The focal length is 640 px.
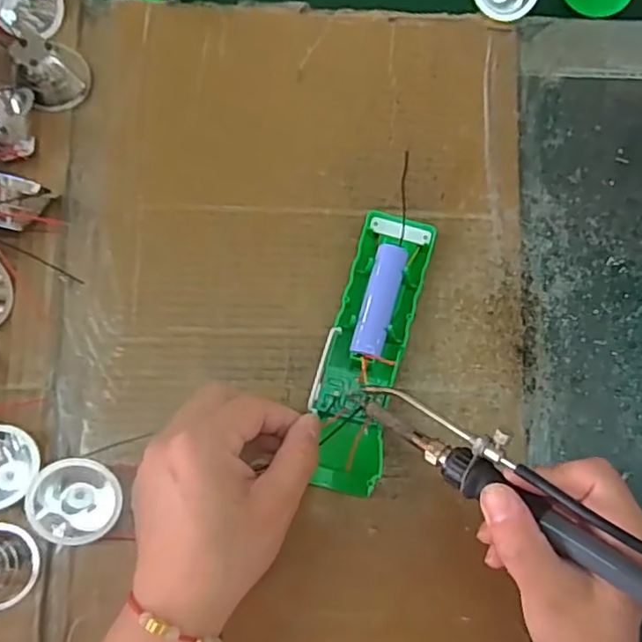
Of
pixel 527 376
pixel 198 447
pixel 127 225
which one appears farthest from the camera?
pixel 127 225

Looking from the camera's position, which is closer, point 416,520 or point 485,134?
point 416,520

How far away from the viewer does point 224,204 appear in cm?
40.6

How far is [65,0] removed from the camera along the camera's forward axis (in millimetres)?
429

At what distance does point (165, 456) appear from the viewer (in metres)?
0.29

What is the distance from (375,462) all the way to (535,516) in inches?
3.87

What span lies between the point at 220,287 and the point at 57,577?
0.18 meters

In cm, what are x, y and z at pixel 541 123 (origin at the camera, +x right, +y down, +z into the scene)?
(14.1, -12.1, 40.2)

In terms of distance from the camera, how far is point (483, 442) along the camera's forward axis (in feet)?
0.91

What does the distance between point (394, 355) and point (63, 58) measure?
0.26 m

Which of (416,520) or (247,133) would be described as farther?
(247,133)

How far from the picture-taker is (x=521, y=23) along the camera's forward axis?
16.21 inches

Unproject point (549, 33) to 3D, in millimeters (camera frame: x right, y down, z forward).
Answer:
(147, -178, 410)

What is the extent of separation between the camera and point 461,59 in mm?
407

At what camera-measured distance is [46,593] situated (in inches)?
13.52

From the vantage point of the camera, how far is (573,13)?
412 millimetres

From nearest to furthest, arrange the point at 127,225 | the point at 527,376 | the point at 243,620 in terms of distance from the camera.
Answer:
the point at 243,620 < the point at 527,376 < the point at 127,225

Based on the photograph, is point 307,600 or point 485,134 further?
point 485,134

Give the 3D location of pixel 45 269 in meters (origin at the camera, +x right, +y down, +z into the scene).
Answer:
(-0.151, -0.025, 0.395)

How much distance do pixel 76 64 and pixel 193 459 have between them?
0.26 m

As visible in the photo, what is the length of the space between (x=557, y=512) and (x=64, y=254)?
12.05 inches

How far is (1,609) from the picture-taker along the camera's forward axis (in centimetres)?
33.2

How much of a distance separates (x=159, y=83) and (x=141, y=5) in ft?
0.16
